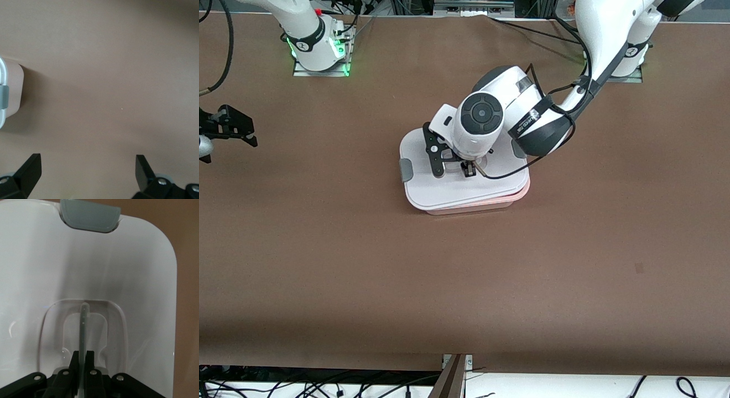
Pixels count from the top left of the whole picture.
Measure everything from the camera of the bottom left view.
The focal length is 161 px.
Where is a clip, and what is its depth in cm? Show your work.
Position in the image: (90, 216)
Edge pixels: (60, 210), (118, 222)
Span in the image = √((118 − 60)² + (222 − 210)²) = 59 px
Actual span ≈ 6.5 cm
Distance = focal length × actual span ÷ span in the image = 161 × 6.5 ÷ 59 = 17.7 cm
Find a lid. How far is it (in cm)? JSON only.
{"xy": [22, 282], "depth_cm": 17.8}
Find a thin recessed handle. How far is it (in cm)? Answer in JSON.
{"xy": [96, 328], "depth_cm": 20.0}
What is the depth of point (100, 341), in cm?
20.1
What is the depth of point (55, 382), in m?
0.106
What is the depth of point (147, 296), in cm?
20.6
